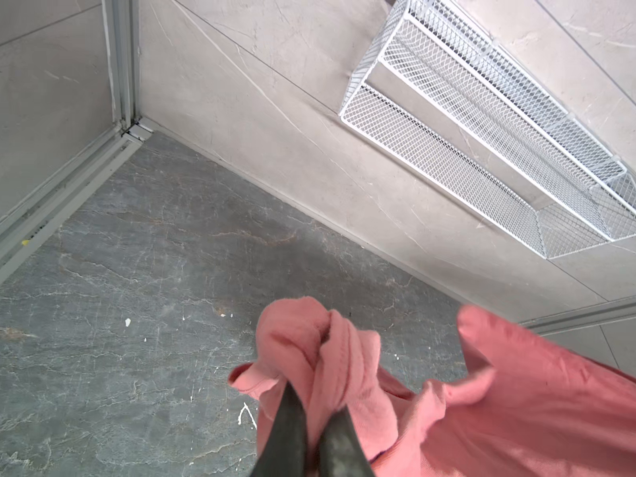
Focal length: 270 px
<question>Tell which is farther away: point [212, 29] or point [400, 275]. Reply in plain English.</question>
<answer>My answer is point [400, 275].</answer>
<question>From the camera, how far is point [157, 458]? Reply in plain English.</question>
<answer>Maybe 13.2 inches.</answer>
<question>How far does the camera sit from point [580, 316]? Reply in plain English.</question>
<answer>That's 29.1 inches.</answer>
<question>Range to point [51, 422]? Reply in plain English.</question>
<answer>Estimated at 12.0 inches.</answer>
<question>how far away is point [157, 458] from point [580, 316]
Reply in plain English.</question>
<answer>Straight line: 39.1 inches.</answer>
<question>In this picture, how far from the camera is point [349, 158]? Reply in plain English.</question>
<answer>I'd estimate 20.8 inches.</answer>
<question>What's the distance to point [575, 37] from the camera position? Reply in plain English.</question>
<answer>Approximately 12.8 inches.</answer>
